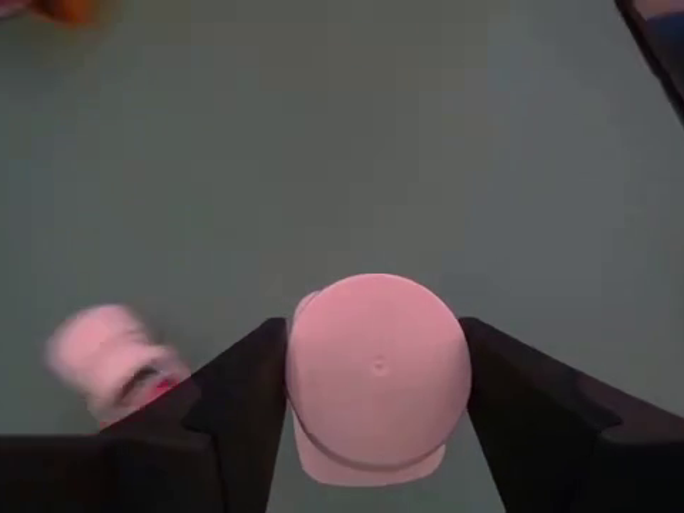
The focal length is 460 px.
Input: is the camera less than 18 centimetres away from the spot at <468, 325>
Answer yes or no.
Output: Yes.
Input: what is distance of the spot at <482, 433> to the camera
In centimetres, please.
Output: Close to 9.2 centimetres.
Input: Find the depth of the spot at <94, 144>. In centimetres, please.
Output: The spot at <94, 144> sits about 25.7 centimetres away.
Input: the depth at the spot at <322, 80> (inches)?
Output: It's 10.7 inches away.
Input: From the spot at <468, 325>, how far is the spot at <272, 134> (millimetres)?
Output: roughly 191 millimetres
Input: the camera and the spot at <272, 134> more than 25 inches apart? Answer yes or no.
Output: No.
